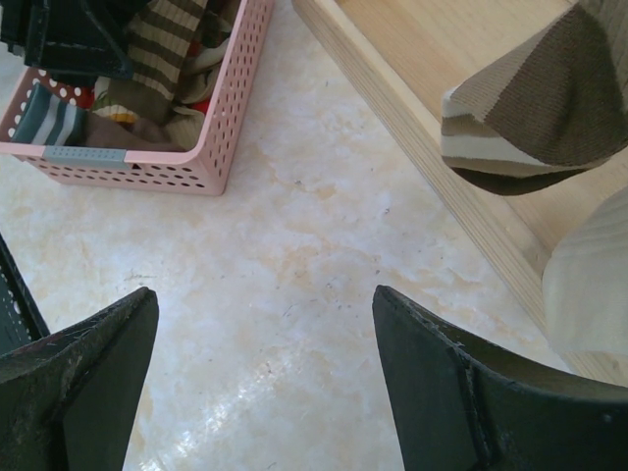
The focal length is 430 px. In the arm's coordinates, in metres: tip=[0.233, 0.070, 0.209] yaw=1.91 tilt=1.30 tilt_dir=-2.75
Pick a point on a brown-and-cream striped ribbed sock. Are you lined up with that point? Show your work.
Brown-and-cream striped ribbed sock: pixel (543, 115)
Where the gripper would land if it went straight down: (312, 369)
Offset right in the image ≈ 0.092 m
Offset up in the image ≈ 0.046 m
Image right, in the arm's axes = (cos(yaw), sin(yaw)) = (cos(1.91), sin(1.91)) = (-0.333, 0.943)
Image up, in the arm's axes = (-sin(yaw), cos(yaw)) = (-0.943, -0.333)
Move = offset right × image right + offset up × image up = 0.092 × (-0.333, 0.943) + 0.046 × (-0.943, -0.333) = (-0.074, 0.071) m
New position = tip + move = (0.233, 0.070) + (-0.074, 0.071) = (0.159, 0.141) m
Distance to move = √((-0.074)² + 0.071²) = 0.103 m
Lined up (within 0.02 m)? 0.103 ≥ 0.02, so no
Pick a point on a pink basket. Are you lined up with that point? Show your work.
Pink basket: pixel (179, 172)
Where the gripper would land if it went straight down: (312, 369)
Offset right in the image ≈ -0.105 m
Offset up in the image ≈ 0.160 m
Image right, in the arm's axes = (cos(yaw), sin(yaw)) = (cos(1.91), sin(1.91)) = (-0.333, 0.943)
Image up, in the arm's axes = (-sin(yaw), cos(yaw)) = (-0.943, -0.333)
Move = offset right × image right + offset up × image up = -0.105 × (-0.333, 0.943) + 0.160 × (-0.943, -0.333) = (-0.116, -0.152) m
New position = tip + move = (0.233, 0.070) + (-0.116, -0.152) = (0.117, -0.082) m
Distance to move = √((-0.116)² + (-0.152)²) = 0.191 m
Lined up (within 0.02 m)? 0.191 ≥ 0.02, so no
